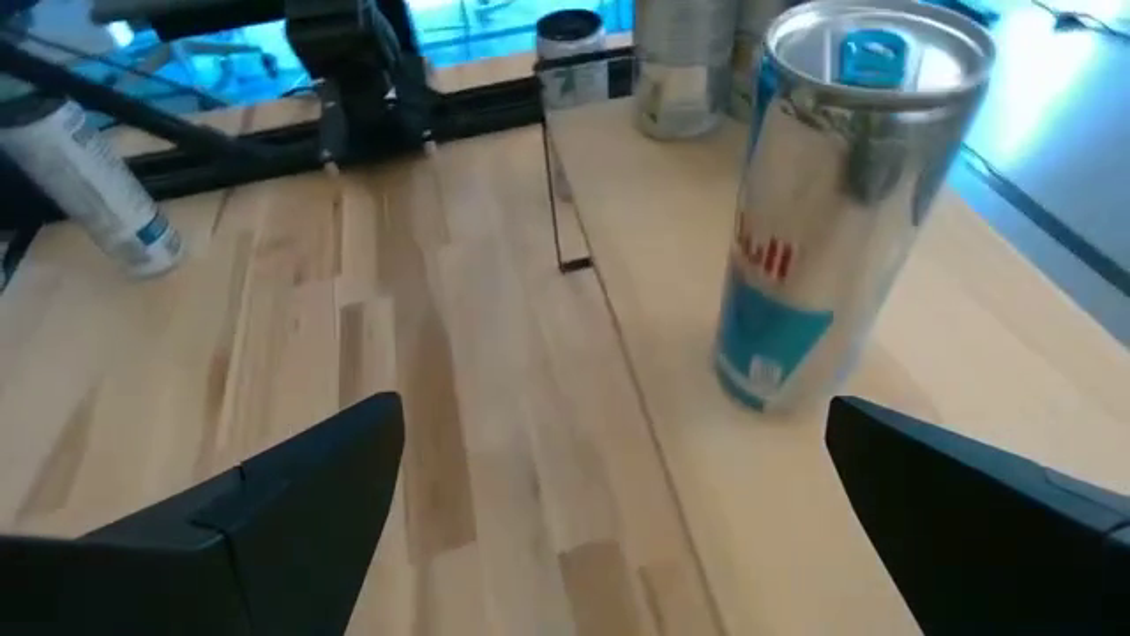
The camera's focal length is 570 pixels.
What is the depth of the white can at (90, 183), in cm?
44.2
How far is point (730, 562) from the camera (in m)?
0.190
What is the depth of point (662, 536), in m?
0.342
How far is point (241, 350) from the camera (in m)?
0.462
